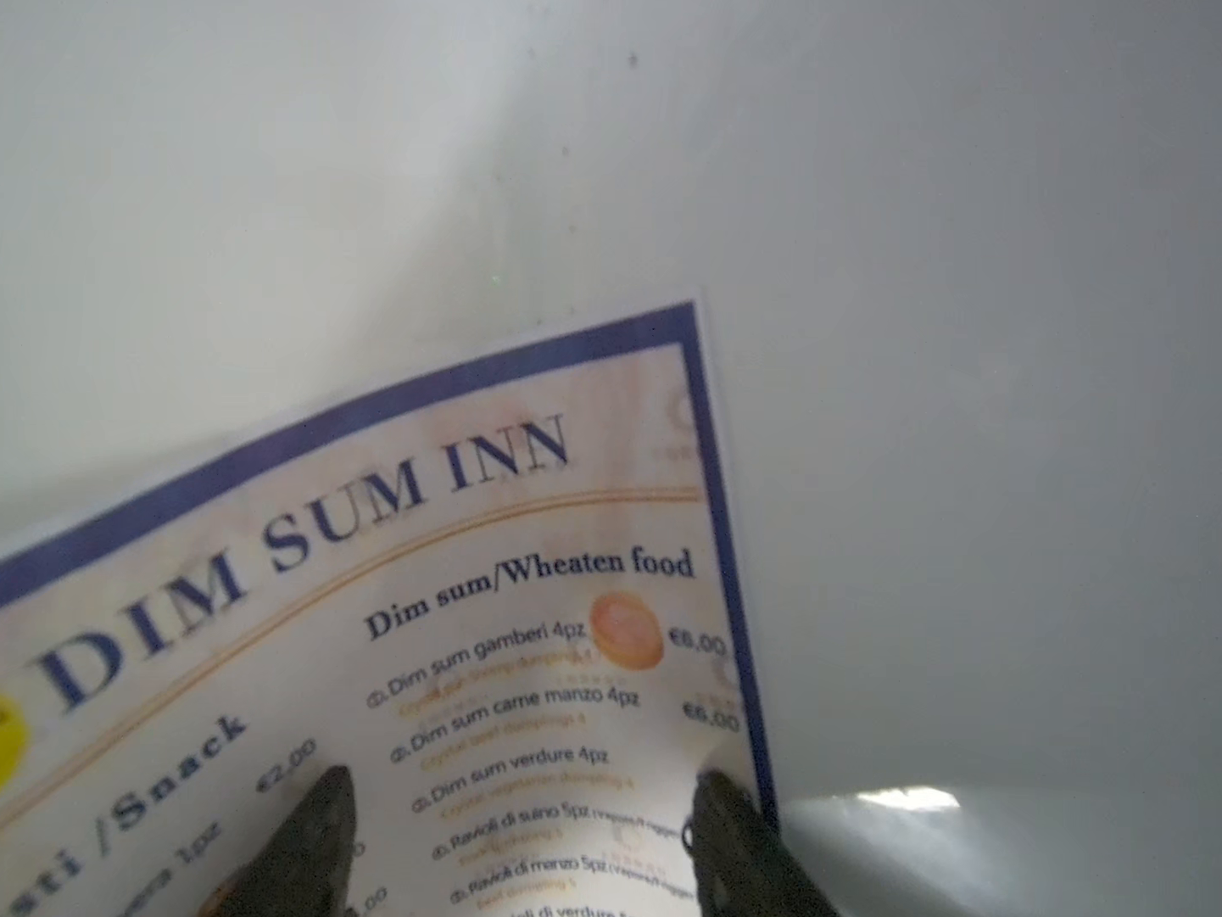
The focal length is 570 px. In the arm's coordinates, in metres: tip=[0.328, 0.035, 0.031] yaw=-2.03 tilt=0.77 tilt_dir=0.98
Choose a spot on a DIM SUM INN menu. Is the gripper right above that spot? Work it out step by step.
DIM SUM INN menu: at (509, 576)
Spot straight below the gripper: (596, 750)
Gap right in the picture: about -0.011 m
Gap up in the picture: about 0.032 m
Picture right, in the arm's axes = (cos(yaw), sin(yaw)) = (cos(-2.03), sin(-2.03)) = (-0.443, -0.896)
Picture up, in the arm's axes = (-sin(yaw), cos(yaw)) = (0.896, -0.443)
Move = gap right * picture right + gap up * picture up = -0.011 * (-0.443, -0.896) + 0.032 * (0.896, -0.443) = (0.034, -0.004) m
New position = tip + move = (0.328, 0.035) + (0.034, -0.004) = (0.362, 0.031) m
Distance to move = sqrt(0.034^2 + (-0.004)^2) = 0.034 m
Lined up (within 0.02 m)? 0.034 >= 0.02, so no
